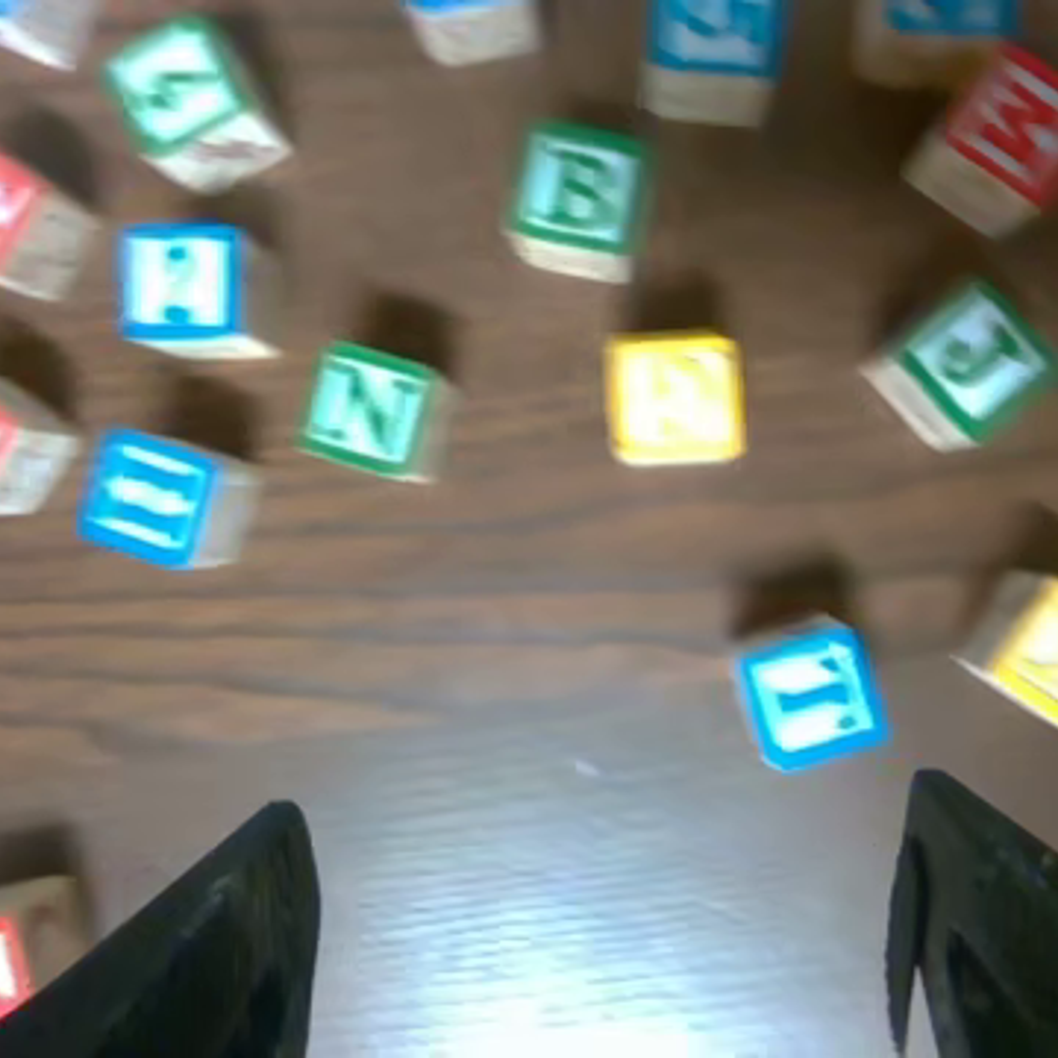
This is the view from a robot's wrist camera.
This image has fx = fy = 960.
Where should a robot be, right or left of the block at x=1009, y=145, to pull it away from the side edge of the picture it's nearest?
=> Left
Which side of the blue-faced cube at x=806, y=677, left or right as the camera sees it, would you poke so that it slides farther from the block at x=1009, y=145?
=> Right
